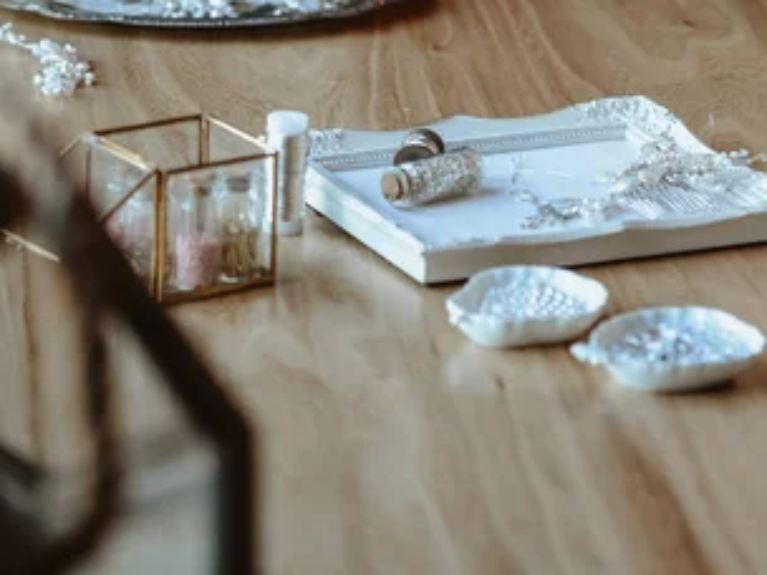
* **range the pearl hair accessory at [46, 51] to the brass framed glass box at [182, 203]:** 0.33 meters
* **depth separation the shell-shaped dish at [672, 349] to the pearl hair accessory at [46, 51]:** 0.34 meters
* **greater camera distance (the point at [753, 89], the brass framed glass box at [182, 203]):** the point at [753, 89]
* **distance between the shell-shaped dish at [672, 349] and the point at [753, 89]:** 0.40 meters
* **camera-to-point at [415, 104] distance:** 1.75 meters
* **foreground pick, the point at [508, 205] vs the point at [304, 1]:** the point at [508, 205]
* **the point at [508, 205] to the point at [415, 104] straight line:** 0.19 meters
